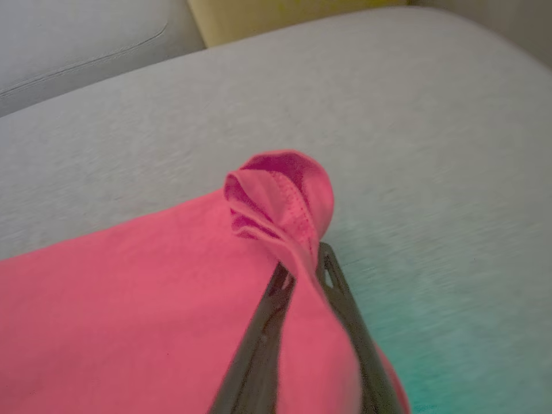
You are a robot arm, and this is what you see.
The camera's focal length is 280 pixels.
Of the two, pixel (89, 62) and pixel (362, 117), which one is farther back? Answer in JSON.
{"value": "pixel (89, 62)"}

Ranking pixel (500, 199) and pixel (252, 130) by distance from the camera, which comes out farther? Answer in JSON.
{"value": "pixel (252, 130)"}

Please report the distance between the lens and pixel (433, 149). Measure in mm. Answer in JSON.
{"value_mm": 178}

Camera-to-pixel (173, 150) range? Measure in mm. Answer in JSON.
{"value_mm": 204}

